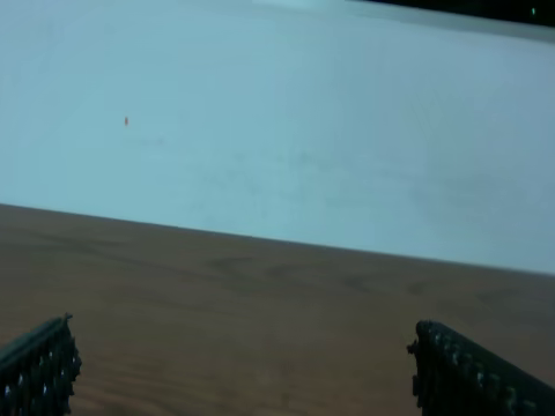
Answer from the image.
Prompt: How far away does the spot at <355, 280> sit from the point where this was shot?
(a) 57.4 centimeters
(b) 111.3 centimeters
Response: a

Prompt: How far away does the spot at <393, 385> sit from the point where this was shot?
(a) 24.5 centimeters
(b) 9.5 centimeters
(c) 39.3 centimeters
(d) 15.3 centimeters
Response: c

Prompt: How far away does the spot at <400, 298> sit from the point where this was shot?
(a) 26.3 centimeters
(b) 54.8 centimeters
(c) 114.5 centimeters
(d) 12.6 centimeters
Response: b

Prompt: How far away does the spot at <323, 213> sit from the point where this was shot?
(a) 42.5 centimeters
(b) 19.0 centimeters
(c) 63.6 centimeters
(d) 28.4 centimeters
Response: c

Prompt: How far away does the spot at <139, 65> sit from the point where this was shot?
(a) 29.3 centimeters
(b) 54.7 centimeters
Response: b

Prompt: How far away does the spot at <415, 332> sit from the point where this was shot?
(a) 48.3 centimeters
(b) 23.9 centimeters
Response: a

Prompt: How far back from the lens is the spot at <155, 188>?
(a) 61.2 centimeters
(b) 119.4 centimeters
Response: a

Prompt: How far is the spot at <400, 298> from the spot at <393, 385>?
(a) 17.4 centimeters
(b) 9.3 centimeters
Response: a

